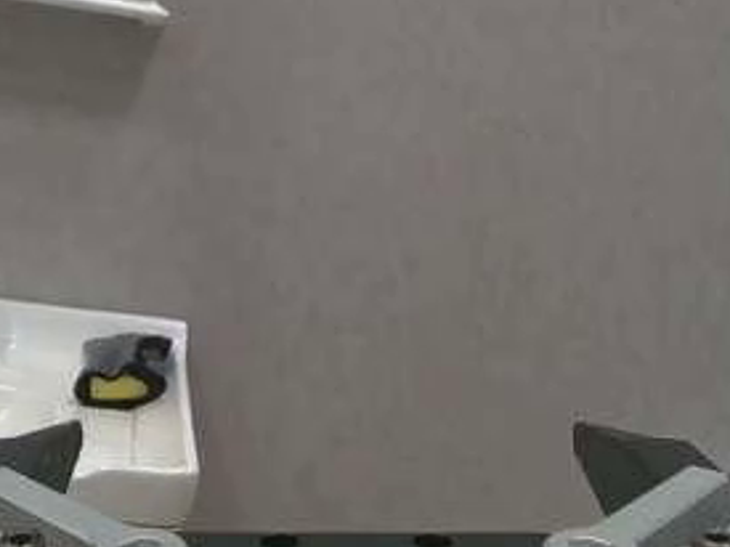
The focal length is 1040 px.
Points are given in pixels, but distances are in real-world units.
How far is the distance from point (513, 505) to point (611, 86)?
57.8cm

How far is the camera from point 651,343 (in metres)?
1.437

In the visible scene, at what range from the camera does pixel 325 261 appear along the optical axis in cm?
132.9

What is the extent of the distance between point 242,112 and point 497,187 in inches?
13.57

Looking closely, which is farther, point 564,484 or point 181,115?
point 564,484

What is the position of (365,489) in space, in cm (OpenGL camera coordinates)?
(-0.3, -28.6, -140.0)

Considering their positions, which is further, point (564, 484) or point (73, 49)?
point (564, 484)

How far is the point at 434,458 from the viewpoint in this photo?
1.410m

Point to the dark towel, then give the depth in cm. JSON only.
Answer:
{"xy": [128, 370], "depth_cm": 110.5}

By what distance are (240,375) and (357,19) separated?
0.477 metres

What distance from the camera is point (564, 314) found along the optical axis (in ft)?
4.610

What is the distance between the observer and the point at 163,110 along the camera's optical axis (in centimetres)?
125.2

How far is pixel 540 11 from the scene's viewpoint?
132.3 centimetres

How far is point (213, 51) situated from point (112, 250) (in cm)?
27.8

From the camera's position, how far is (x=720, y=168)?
1.410 m

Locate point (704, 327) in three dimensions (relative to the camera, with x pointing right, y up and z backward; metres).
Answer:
(0.458, -0.072, -1.448)

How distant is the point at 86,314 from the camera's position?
4.126ft
